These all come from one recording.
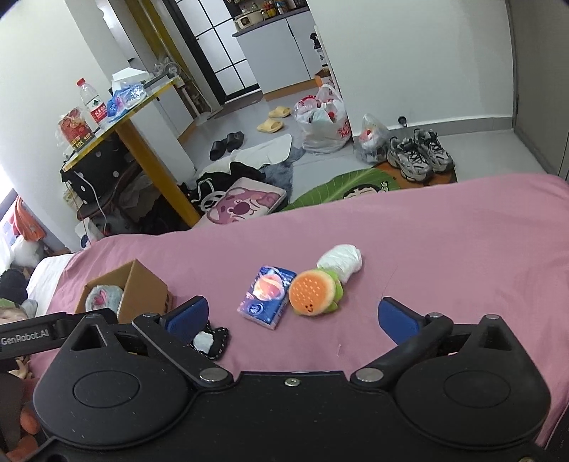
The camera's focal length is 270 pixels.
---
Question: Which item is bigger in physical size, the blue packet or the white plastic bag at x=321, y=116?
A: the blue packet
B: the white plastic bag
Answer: B

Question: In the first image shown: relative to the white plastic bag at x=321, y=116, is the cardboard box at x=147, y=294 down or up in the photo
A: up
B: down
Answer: B

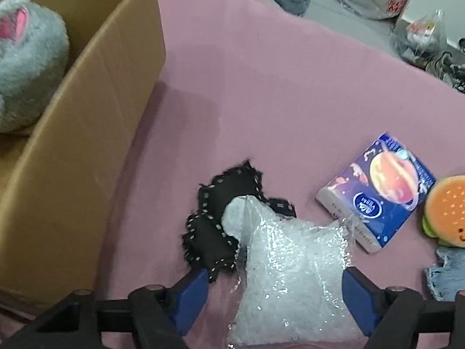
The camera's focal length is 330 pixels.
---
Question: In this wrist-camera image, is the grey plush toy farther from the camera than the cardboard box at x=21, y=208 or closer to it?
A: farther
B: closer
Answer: A

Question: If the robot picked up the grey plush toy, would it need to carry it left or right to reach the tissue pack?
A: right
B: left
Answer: A

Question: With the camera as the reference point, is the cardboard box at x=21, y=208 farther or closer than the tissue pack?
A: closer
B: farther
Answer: A

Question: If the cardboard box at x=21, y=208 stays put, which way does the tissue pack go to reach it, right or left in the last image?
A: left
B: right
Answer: A

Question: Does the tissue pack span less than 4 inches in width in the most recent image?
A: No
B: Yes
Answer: B

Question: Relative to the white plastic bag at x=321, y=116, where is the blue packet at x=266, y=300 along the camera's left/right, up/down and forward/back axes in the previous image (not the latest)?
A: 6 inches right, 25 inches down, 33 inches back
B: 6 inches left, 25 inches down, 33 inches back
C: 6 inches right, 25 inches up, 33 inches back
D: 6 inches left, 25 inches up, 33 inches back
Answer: B

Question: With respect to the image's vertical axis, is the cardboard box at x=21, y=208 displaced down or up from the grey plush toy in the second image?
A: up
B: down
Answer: B

